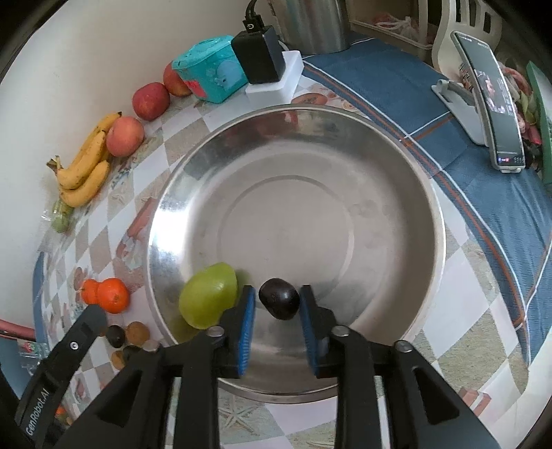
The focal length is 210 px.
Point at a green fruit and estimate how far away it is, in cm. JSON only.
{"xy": [209, 299], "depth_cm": 13.6}
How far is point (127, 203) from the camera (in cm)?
23.8
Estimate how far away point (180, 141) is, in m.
0.24
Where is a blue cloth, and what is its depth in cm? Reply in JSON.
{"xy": [397, 90], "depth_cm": 18.3}
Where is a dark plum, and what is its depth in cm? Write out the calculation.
Pixel: (278, 299)
Opposite edges: (264, 282), (295, 314)
Apparent size = √((295 - 264)² + (314 - 282)²) = 45 px
True size ≈ 2.6 cm
Depth = focal length × true size / apparent size = 210 × 2.6 / 45 = 12.1 cm
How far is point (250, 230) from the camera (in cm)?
17.7
